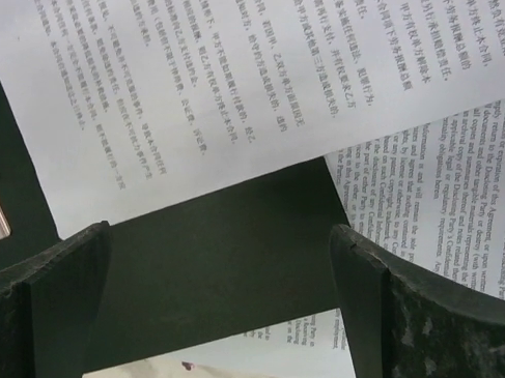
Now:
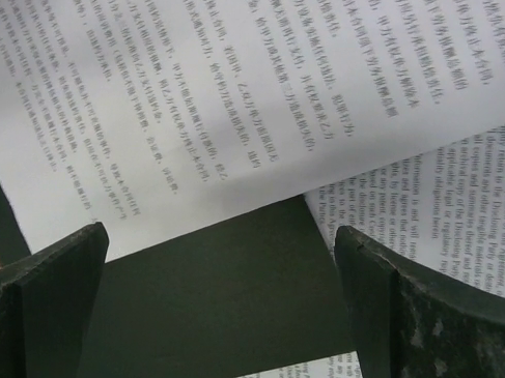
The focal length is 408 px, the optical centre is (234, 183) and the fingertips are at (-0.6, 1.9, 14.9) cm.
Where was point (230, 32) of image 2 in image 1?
[269, 8]
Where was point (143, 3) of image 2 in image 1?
out of view
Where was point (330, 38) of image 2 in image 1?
[358, 19]
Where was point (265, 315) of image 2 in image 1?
[279, 270]
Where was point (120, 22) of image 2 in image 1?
out of view
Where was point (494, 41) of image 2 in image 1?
[494, 31]
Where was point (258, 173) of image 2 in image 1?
[284, 136]
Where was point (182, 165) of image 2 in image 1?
[213, 127]
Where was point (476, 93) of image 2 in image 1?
[477, 73]
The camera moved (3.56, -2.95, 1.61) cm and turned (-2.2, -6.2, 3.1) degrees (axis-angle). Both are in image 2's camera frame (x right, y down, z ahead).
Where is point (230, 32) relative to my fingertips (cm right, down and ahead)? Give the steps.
Same point in image 1: (269, 8)
Lens distortion: small
With the camera's turn undone = (269, 8) rotated by (2.2, 6.2, -3.1) degrees = (305, -16)
Disparity in x = 305 − 230 = 75 px
Pixels from centre = 305 − 234 = 71 px
Depth = (focal length × move right − pixels from centre × move ahead) ÷ disparity = (408 × 3.56 − 71 × 1.61) ÷ 75 = (1452.48 − 114.31) ÷ 75 = 1338.17 ÷ 75 = 17.8 cm
Right of the camera = (x − centre x) × depth ÷ focal length = (230 − 234) × 17.8 ÷ 408 = -0.2 cm
Down from the camera = (y − centre y) × depth ÷ focal length = (32 − 183) × 17.8 ÷ 408 = -6.6 cm
From the fingertips = (right, down, depth) − fingertips = (-0.2, -6.6, 17.8) − (-0.6, 1.9, 14.9) = (0.4, -8.5, 2.9) cm
If I closed now, would that point be between the fingertips? no
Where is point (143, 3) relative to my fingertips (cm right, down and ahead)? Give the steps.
Same point in image 1: out of view, so can't triangulate
Depth ≈ 18.8 cm
Right of the camera = (x − centre x) × depth ÷ focal length = (143 − 234) × 18.8 ÷ 408 = -4.2 cm
Down from the camera = (y − centre y) × depth ÷ focal length = (3 − 183) × 18.8 ÷ 408 = -8.3 cm
From the fingertips = (right, down, depth) − fingertips = (-4.2, -8.3, 18.8) − (-0.6, 1.9, 14.9) = (-3.6, -10.2, 3.9) cm
If I closed now, would that point be between the fingertips? no
